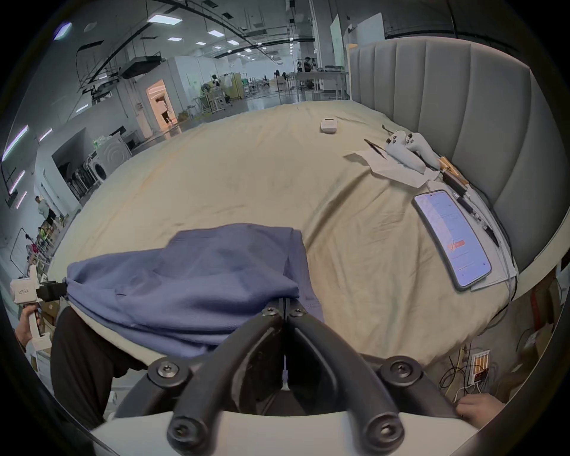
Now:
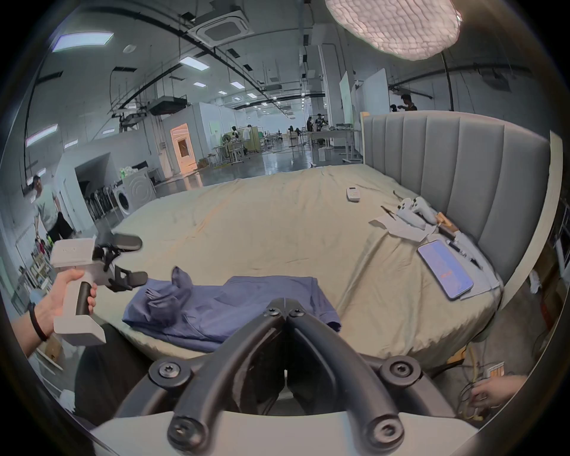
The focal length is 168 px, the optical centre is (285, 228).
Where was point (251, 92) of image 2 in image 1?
[232, 39]
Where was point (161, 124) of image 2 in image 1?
[135, 86]
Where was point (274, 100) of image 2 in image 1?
[259, 45]
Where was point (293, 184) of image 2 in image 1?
[259, 120]
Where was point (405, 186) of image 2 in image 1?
[398, 123]
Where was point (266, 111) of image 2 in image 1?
[251, 58]
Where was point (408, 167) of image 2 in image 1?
[402, 101]
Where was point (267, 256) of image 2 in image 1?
[197, 206]
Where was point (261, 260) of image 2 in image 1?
[189, 212]
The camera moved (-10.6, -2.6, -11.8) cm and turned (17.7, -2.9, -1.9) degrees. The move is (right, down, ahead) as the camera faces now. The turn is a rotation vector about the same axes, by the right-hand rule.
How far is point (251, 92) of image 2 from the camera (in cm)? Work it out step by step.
In image 1: (232, 39)
Lens distortion: too large to triangulate
Estimated depth ≈ 545.4 cm
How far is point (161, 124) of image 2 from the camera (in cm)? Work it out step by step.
In image 1: (135, 86)
Lens distortion: too large to triangulate
Estimated depth ≈ 526.5 cm
